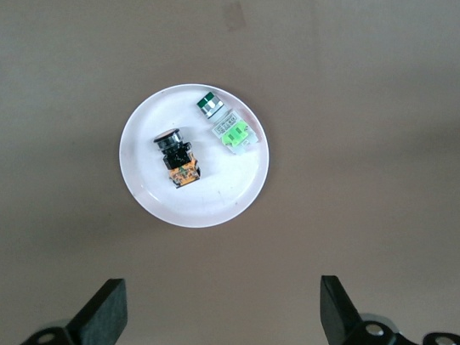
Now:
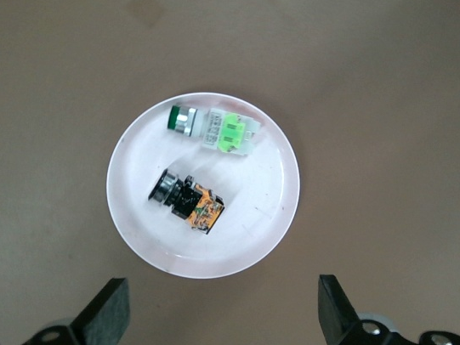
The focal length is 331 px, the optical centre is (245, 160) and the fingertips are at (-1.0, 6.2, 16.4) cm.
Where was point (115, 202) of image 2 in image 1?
[129, 128]
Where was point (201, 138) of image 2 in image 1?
[214, 124]
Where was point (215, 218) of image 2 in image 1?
[188, 182]
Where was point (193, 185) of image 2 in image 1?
[189, 151]
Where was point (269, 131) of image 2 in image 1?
[260, 147]
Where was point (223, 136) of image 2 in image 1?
[229, 133]
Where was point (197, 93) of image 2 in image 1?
[230, 94]
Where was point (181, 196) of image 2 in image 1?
[177, 153]
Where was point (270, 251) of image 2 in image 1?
[209, 226]
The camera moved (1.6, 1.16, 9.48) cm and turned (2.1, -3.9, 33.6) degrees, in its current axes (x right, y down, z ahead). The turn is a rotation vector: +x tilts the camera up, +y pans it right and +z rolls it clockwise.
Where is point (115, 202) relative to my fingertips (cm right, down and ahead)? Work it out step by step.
Same point in image 1: (129, 128)
Lens distortion: small
Without the rotation = (129, 128) rotated by (-2.1, 3.9, -33.6) degrees = (158, 202)
Parallax in x = 158 − 115 = 43 px
Pixels from centre = 158 − 245 = -87 px
Depth = (focal length × move right − pixels from centre × move ahead) / parallax = (331 × 1.6 − (-87) × 9.48) / 43 = (529.6 − (-824.76)) / 43 = 1354.36 / 43 = 31.5 cm
Right of the camera ≈ -12.6 cm
Down from the camera ≈ 4.1 cm
Offset = (right, down, depth) − fingertips = (-12.6, 4.1, 31.5) − (-1.0, 6.2, 16.4) = (-11.6, -2.1, 15.1) cm
Between the fingers? no
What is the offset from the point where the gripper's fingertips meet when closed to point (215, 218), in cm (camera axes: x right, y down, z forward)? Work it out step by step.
Same point in image 1: (188, 182)
Lens distortion: small
Without the rotation = (188, 182) rotated by (-2.1, 3.9, -33.6) degrees = (235, 215)
Parallax in x = 235 − 215 = 20 px
Pixels from centre = 235 − 245 = -10 px
Depth = (focal length × move right − pixels from centre × move ahead) / parallax = (331 × 1.6 − (-10) × 9.48) / 20 = (529.6 − (-94.8)) / 20 = 624.4 / 20 = 31.2 cm
Right of the camera ≈ -2.9 cm
Down from the camera ≈ 5.6 cm
Offset = (right, down, depth) − fingertips = (-2.9, 5.6, 31.2) − (-1.0, 6.2, 16.4) = (-1.9, -0.6, 14.8) cm
Between the fingers? no
